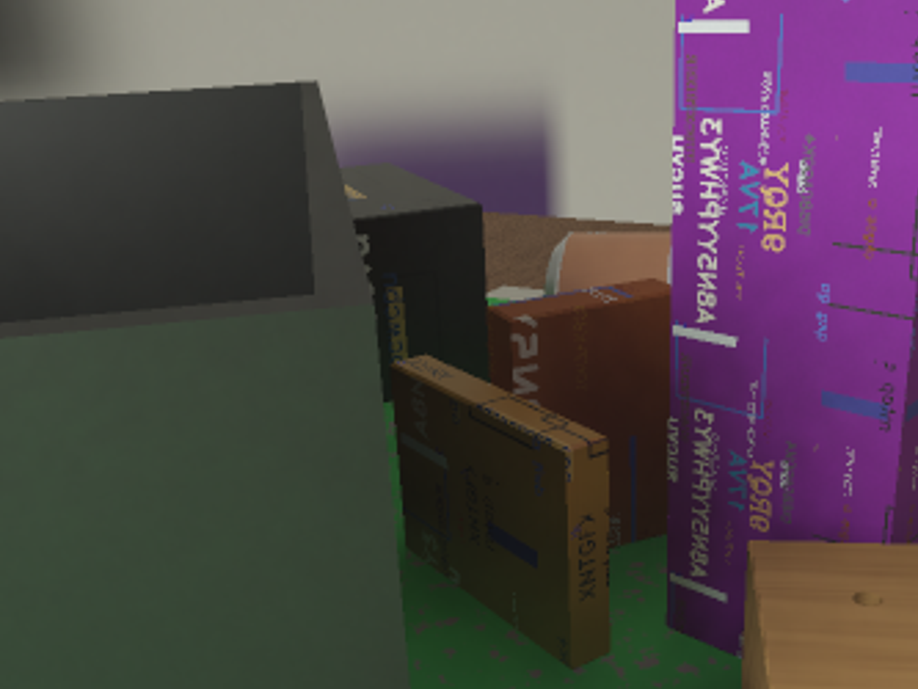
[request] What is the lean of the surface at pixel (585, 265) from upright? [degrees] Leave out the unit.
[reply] 58
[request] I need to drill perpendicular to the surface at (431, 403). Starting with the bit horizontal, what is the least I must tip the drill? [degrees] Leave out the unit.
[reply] 1
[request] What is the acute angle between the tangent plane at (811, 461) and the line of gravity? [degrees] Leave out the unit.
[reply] 0
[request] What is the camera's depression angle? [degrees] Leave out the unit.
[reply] 18
